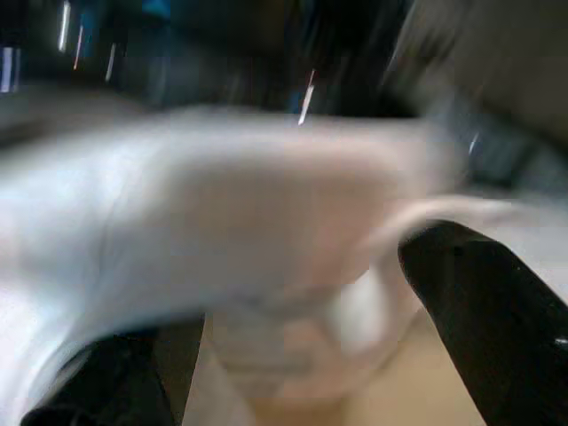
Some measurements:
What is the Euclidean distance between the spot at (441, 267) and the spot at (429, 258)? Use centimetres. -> 0.3cm
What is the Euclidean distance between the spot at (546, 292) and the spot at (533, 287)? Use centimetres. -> 0.3cm
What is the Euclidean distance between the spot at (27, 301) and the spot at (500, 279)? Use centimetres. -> 10.1cm
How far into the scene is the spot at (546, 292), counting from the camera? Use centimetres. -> 6.3cm
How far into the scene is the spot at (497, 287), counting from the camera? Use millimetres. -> 71mm
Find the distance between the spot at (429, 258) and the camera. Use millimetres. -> 85mm
